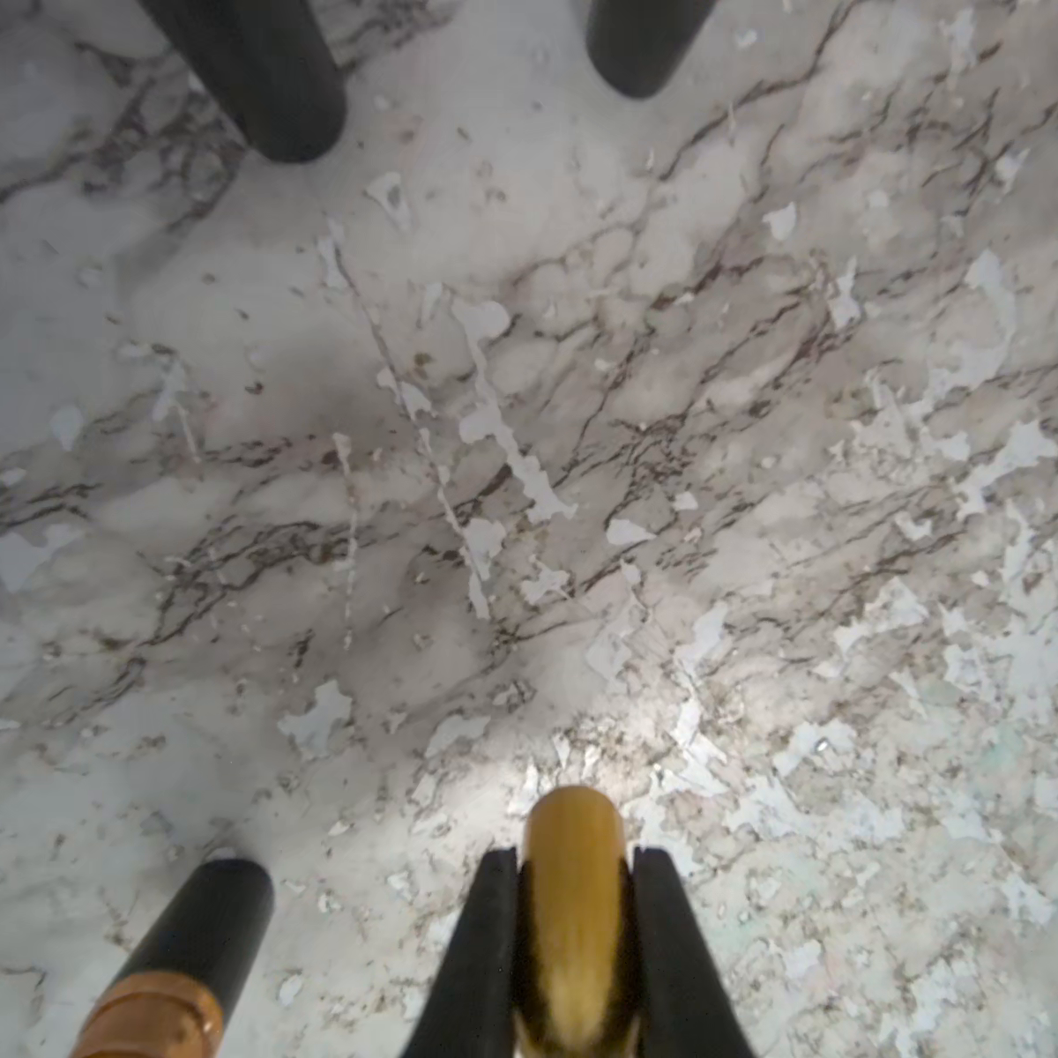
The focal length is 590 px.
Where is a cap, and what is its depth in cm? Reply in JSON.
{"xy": [571, 926], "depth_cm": 7.6}
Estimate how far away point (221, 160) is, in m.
0.104
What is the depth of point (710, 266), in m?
0.117
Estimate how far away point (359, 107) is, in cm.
10.5
